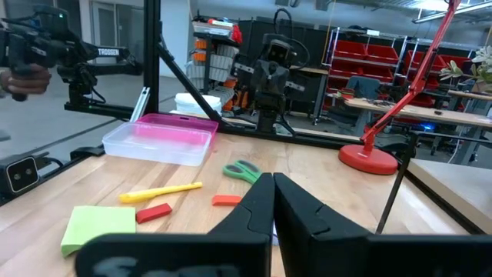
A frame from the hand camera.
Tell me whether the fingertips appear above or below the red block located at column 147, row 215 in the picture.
above

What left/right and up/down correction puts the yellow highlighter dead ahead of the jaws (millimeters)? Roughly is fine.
left: 183 and down: 163

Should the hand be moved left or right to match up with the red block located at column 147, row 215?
left

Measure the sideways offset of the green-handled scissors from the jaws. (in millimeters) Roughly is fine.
left: 18

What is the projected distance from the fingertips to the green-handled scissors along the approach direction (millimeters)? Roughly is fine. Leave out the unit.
367

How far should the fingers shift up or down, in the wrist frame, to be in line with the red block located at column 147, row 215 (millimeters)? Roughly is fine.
down: 167

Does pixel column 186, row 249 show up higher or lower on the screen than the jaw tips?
lower

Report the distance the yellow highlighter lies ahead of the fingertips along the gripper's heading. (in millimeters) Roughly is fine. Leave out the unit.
237

